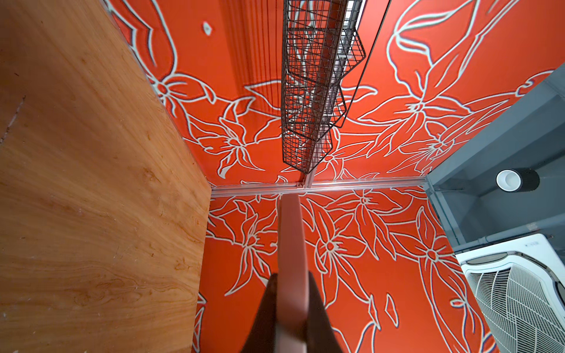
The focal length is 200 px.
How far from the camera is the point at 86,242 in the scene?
250 mm

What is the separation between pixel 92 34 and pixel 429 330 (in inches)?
41.08

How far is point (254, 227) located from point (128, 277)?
0.49m

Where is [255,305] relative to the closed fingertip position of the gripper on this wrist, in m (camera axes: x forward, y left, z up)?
(0.563, 0.101, -0.369)

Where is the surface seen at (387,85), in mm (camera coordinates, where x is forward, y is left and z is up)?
(481, -247, 193)

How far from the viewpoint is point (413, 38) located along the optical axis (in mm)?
396

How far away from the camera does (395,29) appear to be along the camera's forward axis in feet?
1.24

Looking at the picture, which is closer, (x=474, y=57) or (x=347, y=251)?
(x=474, y=57)

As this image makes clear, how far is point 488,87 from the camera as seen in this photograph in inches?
19.89

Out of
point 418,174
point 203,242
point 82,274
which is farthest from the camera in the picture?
point 418,174

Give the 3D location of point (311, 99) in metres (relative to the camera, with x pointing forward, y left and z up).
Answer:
(0.497, -0.065, 0.168)

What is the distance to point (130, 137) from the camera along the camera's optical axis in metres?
0.34

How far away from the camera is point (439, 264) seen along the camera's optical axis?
2.405ft

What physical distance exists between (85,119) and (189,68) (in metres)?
0.22

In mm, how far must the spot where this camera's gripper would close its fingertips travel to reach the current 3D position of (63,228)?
282

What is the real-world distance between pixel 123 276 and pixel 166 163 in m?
0.22

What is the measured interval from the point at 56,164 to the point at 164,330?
370 mm

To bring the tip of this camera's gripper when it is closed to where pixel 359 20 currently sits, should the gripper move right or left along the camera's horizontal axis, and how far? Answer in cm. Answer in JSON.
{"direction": "right", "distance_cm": 12.4}

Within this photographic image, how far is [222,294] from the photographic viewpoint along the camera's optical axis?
0.67m

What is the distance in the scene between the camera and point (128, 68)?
33.6 centimetres

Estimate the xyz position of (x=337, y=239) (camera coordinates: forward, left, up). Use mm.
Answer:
(773, -201, -249)

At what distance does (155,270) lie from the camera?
391 millimetres

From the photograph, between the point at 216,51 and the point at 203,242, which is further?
the point at 203,242

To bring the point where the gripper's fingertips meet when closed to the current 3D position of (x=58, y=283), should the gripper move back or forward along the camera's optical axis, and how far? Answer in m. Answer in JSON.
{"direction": "forward", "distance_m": 0.121}

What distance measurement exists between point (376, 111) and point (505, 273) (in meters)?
2.00

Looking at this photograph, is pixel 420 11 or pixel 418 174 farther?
pixel 418 174

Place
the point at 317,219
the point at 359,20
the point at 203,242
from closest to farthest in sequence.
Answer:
the point at 359,20, the point at 203,242, the point at 317,219
